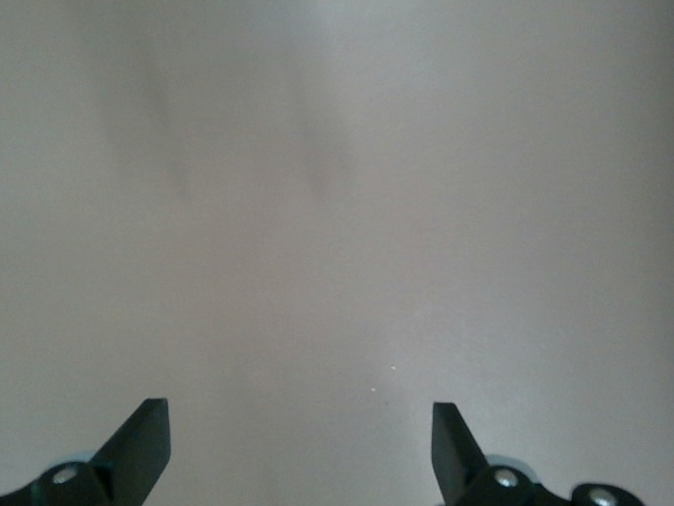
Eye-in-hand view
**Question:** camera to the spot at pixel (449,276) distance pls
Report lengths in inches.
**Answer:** Around 12.8 inches.

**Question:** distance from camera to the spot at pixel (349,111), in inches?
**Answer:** About 12.2 inches.

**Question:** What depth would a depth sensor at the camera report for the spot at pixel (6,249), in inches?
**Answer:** 13.3 inches.

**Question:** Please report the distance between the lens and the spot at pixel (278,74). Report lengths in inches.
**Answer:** About 12.1 inches.

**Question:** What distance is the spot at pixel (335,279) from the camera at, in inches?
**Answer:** Around 12.9 inches.

